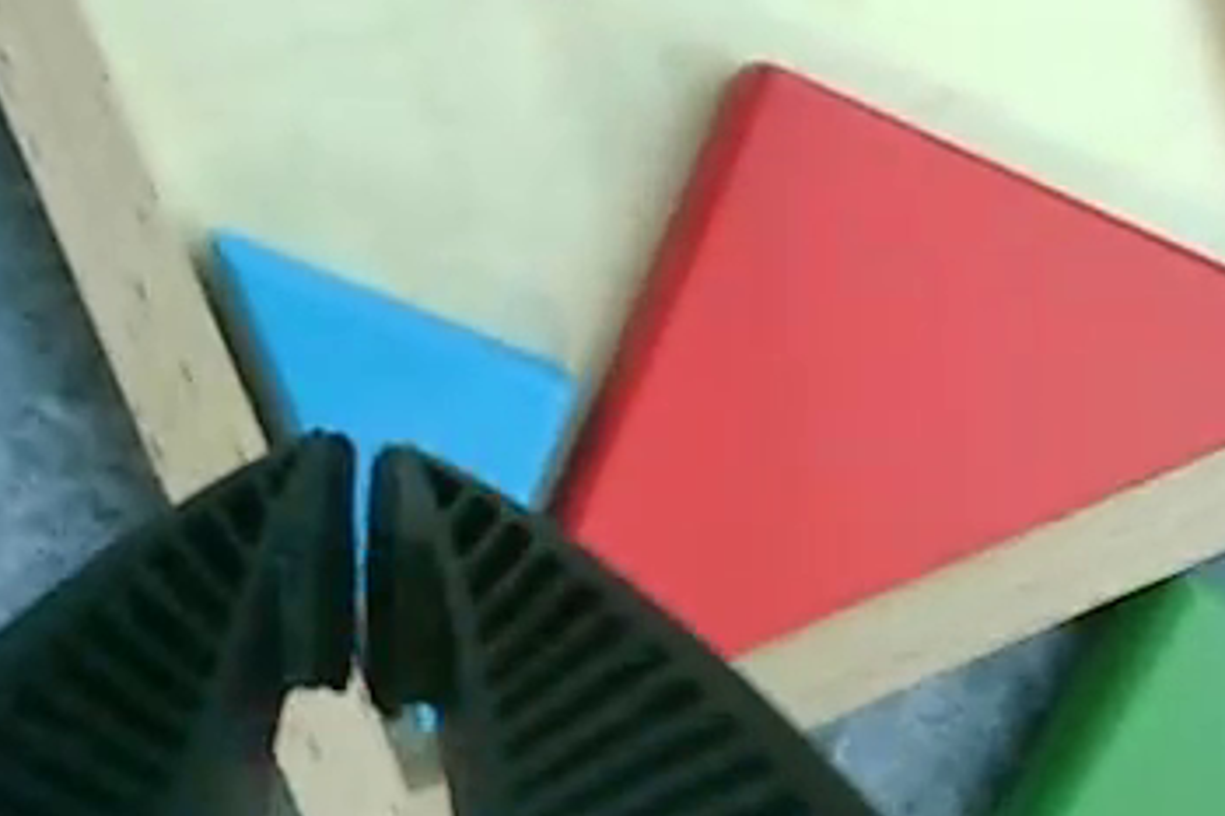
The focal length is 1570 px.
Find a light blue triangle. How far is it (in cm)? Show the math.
Pixel: (390, 362)
Endpoints: (231, 330), (552, 461)
Apparent size = sqrt((552 - 231)^2 + (461 - 330)^2) = 347 px
True size ≈ 3.1 cm
Depth = focal length * true size / apparent size = 1570 * 3.1 / 347 = 14.0 cm
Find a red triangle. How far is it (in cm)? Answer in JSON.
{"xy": [908, 344], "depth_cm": 14.2}
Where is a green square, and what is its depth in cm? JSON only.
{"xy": [1223, 789], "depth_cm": 14.9}
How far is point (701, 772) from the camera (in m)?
0.090
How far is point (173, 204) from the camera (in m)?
0.142
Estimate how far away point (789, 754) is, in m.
0.091
